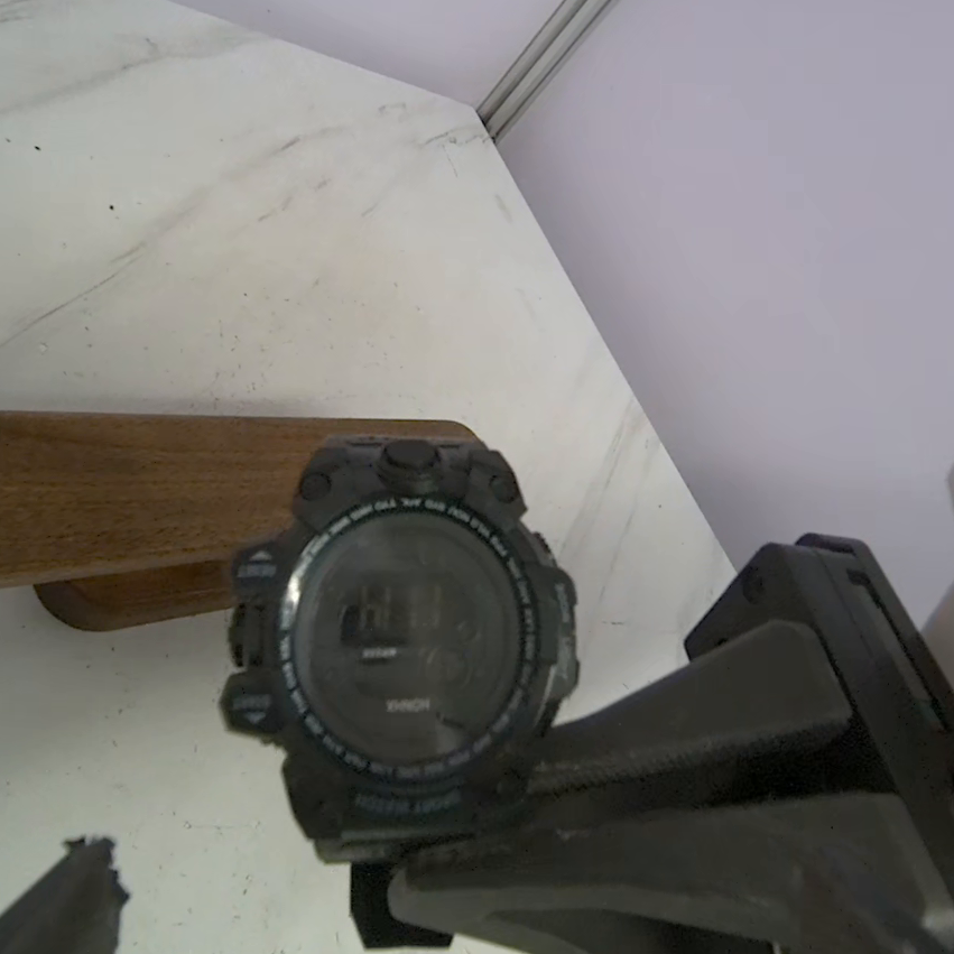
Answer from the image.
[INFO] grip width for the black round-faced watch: 52 millimetres
